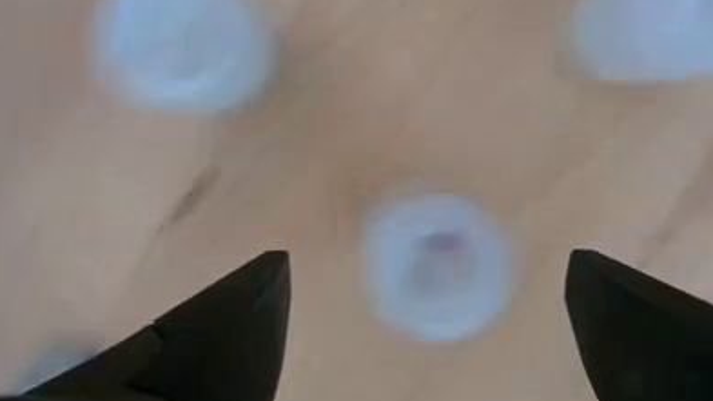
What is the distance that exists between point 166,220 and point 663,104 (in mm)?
168

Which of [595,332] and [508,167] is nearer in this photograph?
[595,332]

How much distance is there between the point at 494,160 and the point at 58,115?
0.14m

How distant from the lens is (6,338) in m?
0.20

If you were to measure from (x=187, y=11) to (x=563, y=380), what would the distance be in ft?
0.56

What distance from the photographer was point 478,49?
0.19m

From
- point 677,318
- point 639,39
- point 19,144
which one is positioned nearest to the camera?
point 677,318

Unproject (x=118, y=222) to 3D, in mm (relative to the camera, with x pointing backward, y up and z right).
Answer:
(-191, -7, -76)

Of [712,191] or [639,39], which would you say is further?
[712,191]

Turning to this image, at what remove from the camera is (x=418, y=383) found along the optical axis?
0.671 ft

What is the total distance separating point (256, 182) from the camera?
0.625ft

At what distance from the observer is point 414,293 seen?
0.20 metres

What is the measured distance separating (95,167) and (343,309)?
0.302 feet

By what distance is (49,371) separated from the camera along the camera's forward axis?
0.650 feet

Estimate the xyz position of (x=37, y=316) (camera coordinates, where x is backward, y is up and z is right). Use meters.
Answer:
(-0.195, -0.038, -0.104)

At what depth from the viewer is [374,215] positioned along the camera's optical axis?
7.63 inches

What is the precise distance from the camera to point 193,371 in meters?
0.07

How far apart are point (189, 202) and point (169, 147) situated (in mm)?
18

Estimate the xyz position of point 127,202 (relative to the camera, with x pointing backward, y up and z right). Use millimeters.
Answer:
(-190, 0, -73)

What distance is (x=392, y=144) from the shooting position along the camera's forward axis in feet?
0.62

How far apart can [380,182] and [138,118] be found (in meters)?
0.08

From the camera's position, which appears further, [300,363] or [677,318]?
[300,363]

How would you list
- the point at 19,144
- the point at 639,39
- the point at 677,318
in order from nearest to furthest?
the point at 677,318 → the point at 639,39 → the point at 19,144
